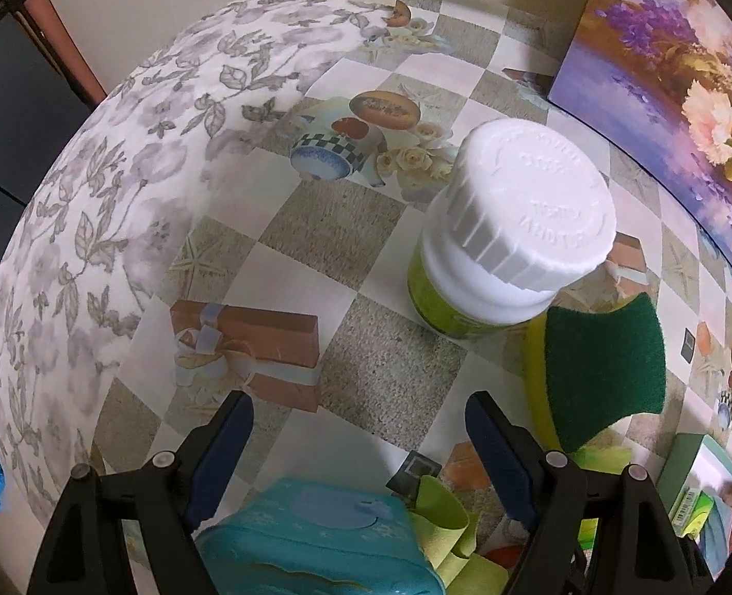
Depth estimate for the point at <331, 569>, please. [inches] Roughly 2.4 in.
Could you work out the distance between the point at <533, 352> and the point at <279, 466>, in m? I'd say 0.146 m.
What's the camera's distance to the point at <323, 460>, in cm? Estimated at 14.6 cm.
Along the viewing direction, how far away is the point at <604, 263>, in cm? Approximately 17.1 cm.
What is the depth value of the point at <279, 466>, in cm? It's about 14.5 cm away.
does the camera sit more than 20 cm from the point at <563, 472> Nope.
